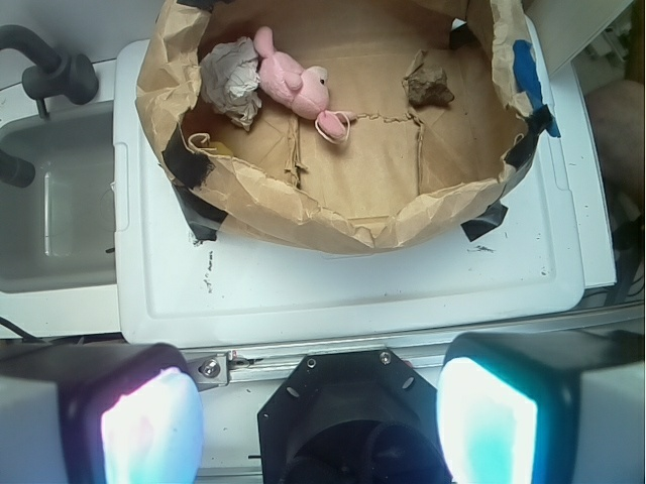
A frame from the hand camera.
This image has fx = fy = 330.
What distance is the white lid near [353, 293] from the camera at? about 27.7 centimetres
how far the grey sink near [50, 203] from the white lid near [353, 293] about 36.4 centimetres
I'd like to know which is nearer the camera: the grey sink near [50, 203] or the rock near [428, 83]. the rock
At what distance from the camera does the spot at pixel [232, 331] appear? about 27.7 centimetres
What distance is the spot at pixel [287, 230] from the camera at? about 17.3 centimetres
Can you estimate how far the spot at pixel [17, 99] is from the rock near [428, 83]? about 41.9 centimetres
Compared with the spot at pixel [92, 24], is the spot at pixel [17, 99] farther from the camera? yes
